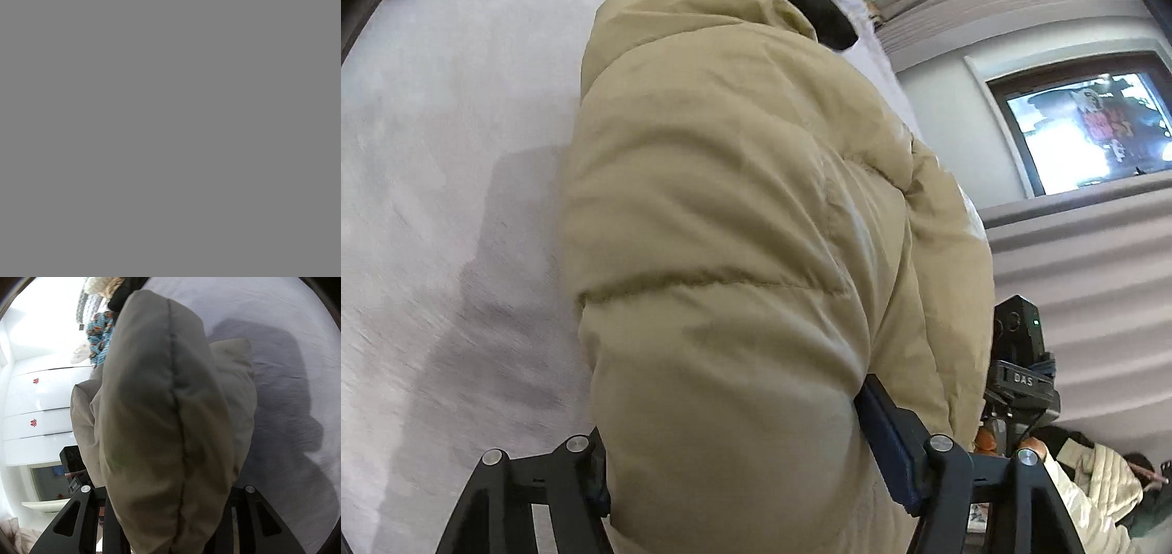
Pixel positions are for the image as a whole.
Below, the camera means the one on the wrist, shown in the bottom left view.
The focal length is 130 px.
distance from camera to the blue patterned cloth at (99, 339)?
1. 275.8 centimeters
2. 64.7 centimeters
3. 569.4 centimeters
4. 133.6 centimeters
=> 2
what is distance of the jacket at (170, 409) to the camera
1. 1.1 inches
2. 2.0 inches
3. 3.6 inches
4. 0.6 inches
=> 2
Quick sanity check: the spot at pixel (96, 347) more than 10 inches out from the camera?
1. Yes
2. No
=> 1
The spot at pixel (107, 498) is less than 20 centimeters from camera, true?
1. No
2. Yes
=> 2
